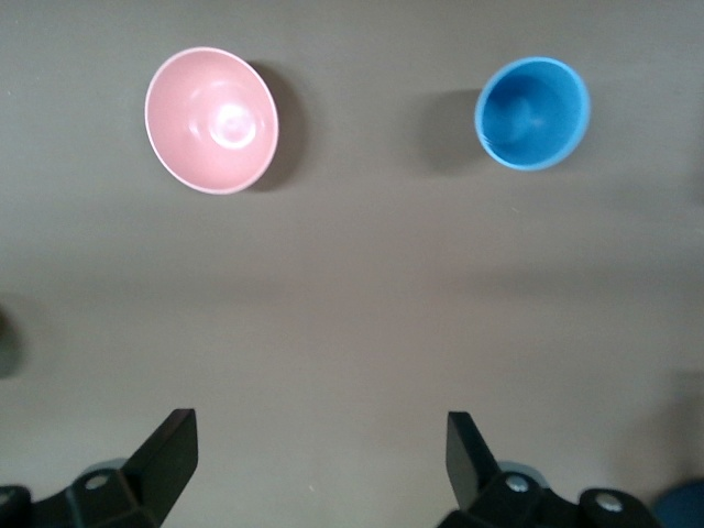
Lateral offset direction of the blue bowl at (531,114) relative to the TCP: left or right?

right

Given the gripper's current pointing direction, how far ahead of the fingertips is the blue bowl at (531,114) (centimetres)? A rough figure will do.

28cm

In the wrist camera's image, what's the vertical gap between the blue bowl at (531,114) and the gripper's pointing direction (centimetres)? A rough figure will do.

18cm up

